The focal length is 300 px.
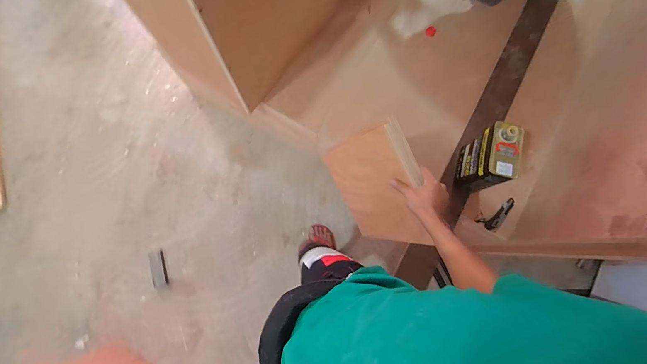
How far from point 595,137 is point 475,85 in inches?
16.70

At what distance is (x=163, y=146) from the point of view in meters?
1.544

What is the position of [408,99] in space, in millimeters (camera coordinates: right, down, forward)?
(342, -332, 1216)

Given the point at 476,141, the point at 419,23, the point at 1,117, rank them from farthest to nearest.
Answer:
the point at 1,117 > the point at 419,23 > the point at 476,141

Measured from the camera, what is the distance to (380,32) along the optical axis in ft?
4.076

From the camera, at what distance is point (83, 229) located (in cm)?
146.5

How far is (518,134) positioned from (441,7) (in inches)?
27.93

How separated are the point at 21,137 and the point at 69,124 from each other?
234 mm

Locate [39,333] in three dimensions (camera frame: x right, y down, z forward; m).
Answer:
(-1.253, 0.669, 1.330)

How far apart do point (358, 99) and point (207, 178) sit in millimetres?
864

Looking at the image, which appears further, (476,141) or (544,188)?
(544,188)

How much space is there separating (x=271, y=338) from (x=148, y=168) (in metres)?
1.299

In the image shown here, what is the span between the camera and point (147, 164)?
5.010ft

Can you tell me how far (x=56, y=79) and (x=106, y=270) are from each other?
1043mm

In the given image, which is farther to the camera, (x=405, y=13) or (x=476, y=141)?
(x=405, y=13)

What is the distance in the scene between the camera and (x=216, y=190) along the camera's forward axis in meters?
1.536

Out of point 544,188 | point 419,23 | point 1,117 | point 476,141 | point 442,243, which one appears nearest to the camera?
point 442,243

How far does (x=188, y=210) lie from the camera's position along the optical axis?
1.510 m

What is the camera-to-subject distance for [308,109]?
1161 mm

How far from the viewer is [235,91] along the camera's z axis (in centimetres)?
100.2

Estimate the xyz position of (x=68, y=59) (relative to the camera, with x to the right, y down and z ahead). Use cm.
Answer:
(-136.1, -65.2, 161.0)

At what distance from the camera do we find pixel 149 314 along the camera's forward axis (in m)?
1.378

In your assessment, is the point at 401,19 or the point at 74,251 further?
the point at 74,251
